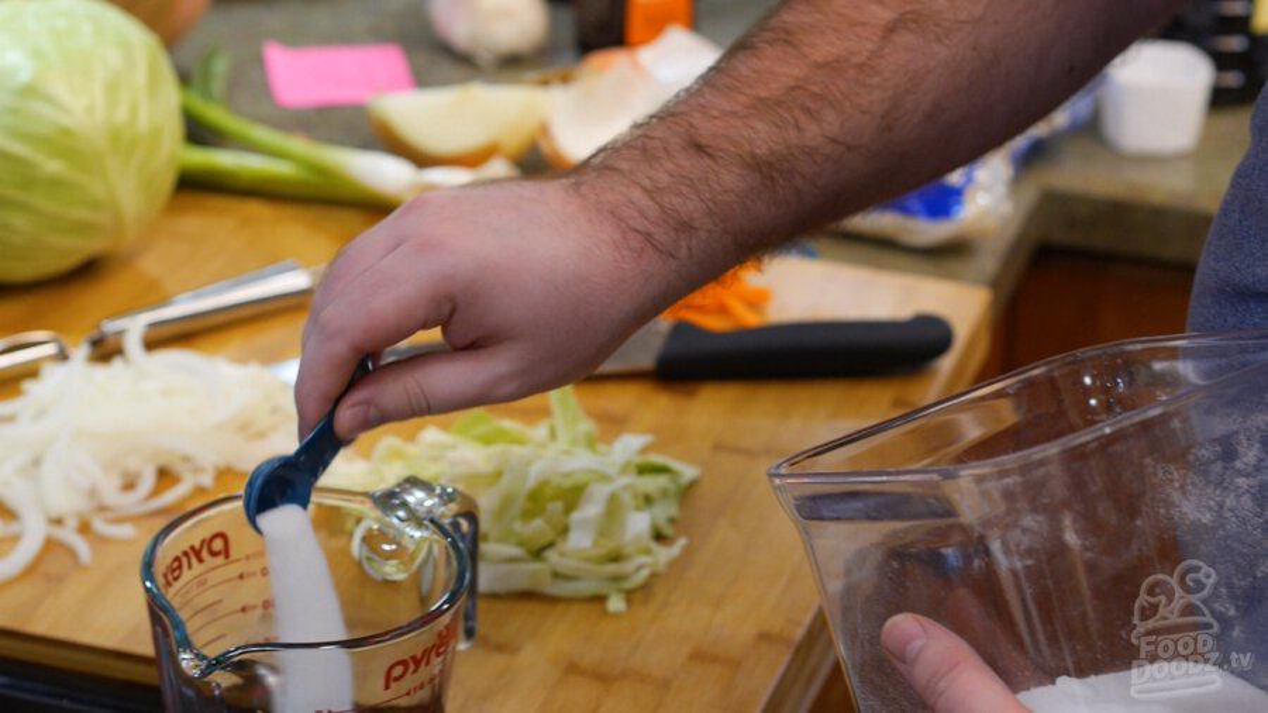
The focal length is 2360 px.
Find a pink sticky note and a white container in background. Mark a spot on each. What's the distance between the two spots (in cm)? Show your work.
Pink sticky note: pixel (334, 73), depth ≈ 139.0 cm
White container in background: pixel (1155, 97), depth ≈ 133.3 cm
Offset across the image ≈ 47.1 cm
Depth offset = 139.0 − 133.3 = 5.7 cm
Distance = √(offset across the image² + depth offset²) = √(47.1² + 5.7²) = 47.4 cm
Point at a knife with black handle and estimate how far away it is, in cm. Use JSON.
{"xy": [781, 348], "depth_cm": 103.8}
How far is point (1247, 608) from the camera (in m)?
0.738
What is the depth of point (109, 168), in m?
1.116
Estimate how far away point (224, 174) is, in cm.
121.3
